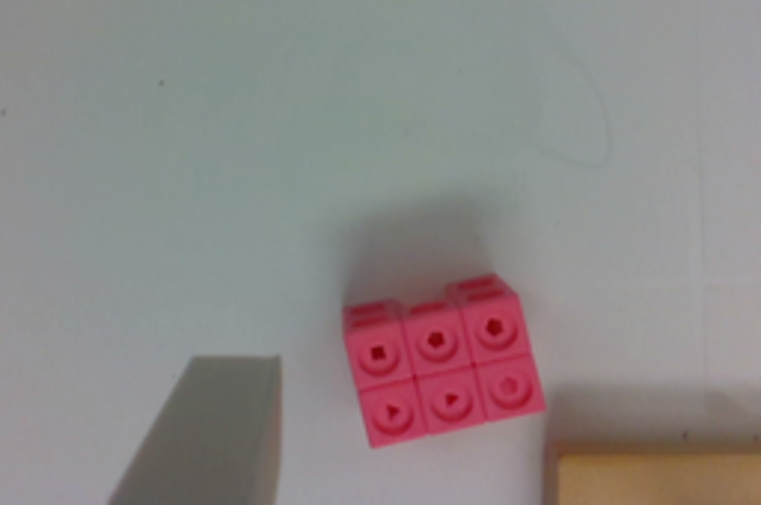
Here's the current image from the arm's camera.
A gripper closing on the pink block at (450, 399) needs an opening of about 0.7 inches.
The z-distance from the camera to the pink block at (450, 399) is 11.7 inches.
